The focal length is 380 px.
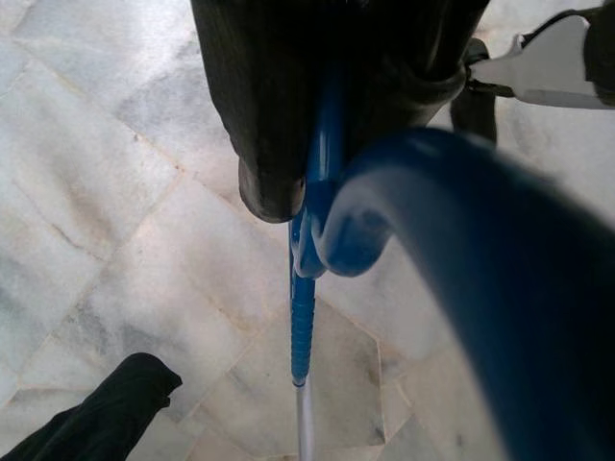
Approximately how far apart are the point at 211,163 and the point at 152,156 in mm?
94

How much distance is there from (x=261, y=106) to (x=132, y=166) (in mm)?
609

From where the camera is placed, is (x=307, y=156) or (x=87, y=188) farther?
(x=87, y=188)

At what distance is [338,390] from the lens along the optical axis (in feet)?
2.184

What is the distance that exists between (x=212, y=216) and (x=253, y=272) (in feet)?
0.369

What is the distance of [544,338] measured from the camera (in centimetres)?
4.6

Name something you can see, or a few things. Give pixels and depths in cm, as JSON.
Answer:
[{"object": "white marble floor", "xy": [97, 191], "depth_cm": 60.1}]

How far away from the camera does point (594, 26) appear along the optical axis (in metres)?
0.320

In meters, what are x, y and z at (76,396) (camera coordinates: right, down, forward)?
(-0.390, 0.272, 0.629)

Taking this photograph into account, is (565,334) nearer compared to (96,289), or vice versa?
(565,334)

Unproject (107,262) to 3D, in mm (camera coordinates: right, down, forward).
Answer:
(-328, 46, 613)

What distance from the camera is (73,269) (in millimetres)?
610

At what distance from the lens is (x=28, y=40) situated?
0.570 m

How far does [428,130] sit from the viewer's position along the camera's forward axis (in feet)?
0.220

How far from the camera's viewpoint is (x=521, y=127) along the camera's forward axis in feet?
2.089

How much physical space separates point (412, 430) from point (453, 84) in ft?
2.457

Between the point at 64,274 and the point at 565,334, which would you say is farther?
the point at 64,274

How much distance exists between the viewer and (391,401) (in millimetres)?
678
